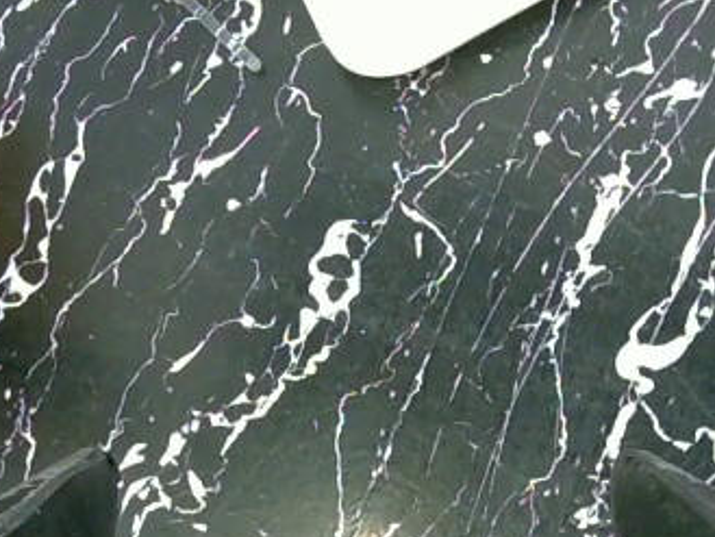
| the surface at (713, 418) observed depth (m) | 0.280 |
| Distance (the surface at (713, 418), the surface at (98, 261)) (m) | 0.271 |
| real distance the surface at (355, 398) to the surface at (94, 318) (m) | 0.134 |
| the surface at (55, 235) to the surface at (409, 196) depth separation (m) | 0.056 |
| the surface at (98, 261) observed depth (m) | 0.397 |
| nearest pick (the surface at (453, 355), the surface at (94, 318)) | surface at (453, 355) |
